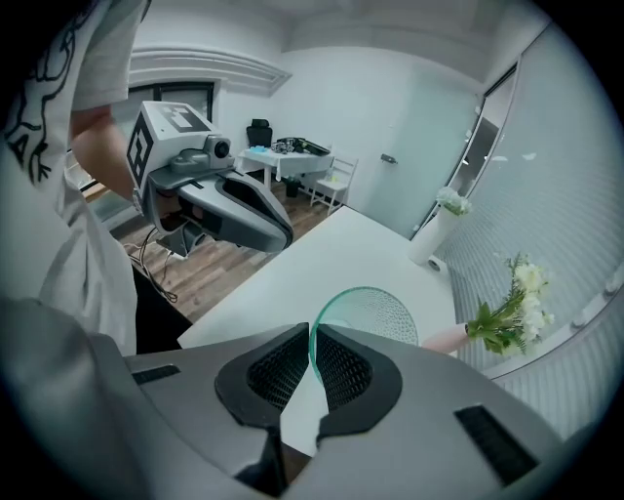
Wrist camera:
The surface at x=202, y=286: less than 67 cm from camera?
No
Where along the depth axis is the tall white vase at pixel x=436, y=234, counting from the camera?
42.7 cm
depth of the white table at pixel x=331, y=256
44.7 cm
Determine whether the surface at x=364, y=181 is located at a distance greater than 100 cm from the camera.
Yes
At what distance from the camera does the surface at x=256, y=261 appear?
130.7 cm
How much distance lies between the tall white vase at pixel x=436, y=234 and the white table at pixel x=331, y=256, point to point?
38.7 cm
